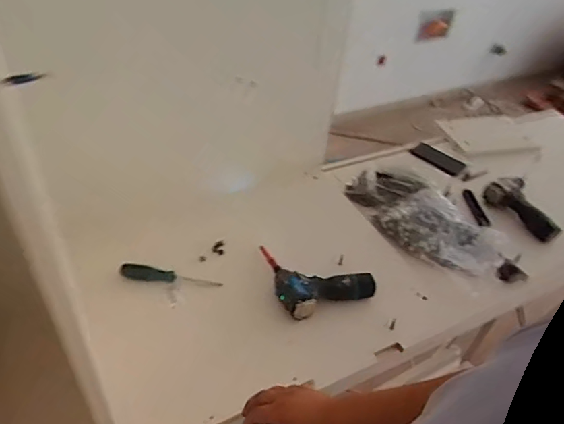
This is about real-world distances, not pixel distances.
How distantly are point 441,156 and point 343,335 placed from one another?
949 millimetres

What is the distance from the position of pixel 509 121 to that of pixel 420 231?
1.116 meters

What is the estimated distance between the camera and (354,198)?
136.3cm

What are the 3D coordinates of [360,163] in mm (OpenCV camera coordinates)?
(256, -159, 1542)

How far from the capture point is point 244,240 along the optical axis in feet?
3.678

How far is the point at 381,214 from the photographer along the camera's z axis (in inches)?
51.48

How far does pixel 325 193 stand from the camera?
4.377 feet

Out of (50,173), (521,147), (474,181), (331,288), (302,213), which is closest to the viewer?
(50,173)

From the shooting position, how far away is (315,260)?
1.142 meters

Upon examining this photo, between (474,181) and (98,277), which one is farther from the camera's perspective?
(474,181)

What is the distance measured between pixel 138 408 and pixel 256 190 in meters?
0.559

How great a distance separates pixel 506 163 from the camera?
180.8 cm

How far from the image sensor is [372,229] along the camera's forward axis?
4.072 ft

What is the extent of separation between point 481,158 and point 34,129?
1507 millimetres

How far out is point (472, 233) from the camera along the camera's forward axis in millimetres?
1288

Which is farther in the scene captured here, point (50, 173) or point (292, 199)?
point (292, 199)

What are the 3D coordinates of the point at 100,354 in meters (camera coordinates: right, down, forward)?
(-0.340, 0.268, 0.892)

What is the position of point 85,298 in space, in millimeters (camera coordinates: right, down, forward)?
(-376, 166, 912)

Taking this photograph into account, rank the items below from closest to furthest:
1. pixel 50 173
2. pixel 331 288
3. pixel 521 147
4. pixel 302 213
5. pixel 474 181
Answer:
1. pixel 50 173
2. pixel 331 288
3. pixel 302 213
4. pixel 474 181
5. pixel 521 147

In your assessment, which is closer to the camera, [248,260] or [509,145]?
[248,260]

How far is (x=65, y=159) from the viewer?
3.121 ft

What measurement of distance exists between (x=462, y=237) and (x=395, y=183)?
0.788 feet

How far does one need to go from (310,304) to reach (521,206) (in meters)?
0.854
